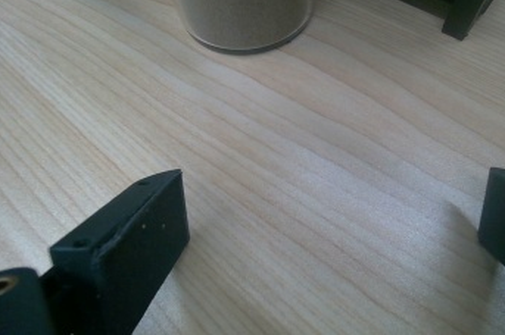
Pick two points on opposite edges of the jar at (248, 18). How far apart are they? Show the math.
Real span ≈ 5.6 cm
Opposite edges: (181, 18), (309, 18)
Apparent span = 309 - 181 = 128 px
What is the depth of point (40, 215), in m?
0.108
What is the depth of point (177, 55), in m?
0.142
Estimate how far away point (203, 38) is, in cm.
13.9
